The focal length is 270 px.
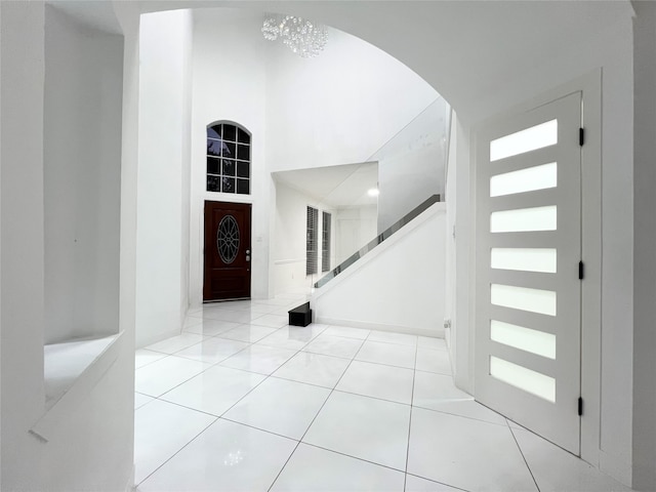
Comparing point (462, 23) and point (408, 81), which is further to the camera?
point (408, 81)

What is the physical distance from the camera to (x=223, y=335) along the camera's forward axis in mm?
3781

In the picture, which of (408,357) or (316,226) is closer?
(408,357)

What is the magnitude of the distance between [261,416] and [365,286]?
2.55m

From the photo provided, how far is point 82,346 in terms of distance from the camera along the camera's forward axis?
1.04 m

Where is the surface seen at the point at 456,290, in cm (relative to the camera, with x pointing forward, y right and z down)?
(239, 116, 40)

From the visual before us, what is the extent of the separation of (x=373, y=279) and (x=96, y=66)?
3.64m

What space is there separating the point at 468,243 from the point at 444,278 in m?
1.42

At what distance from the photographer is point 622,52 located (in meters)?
1.43

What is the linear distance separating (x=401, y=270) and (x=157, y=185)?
3564 millimetres

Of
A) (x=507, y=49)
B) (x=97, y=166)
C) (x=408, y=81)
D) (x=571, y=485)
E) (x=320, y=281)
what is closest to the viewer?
(x=97, y=166)

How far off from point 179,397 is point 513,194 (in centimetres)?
308

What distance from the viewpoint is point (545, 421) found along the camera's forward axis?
1760 millimetres

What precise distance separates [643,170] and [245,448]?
106 inches

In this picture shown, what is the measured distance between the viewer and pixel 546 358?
1772 mm

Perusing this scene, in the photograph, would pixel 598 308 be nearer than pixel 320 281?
Yes

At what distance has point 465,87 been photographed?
2.06m

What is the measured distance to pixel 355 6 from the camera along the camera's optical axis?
5.08 ft

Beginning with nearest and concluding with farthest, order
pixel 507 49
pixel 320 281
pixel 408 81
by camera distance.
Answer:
pixel 507 49, pixel 320 281, pixel 408 81

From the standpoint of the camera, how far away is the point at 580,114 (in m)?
1.63

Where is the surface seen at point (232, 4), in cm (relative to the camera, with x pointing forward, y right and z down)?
(160, -58, -145)

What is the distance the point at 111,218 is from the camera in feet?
3.83

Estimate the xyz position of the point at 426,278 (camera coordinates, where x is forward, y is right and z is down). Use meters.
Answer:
(3.75, 1.40, 0.46)
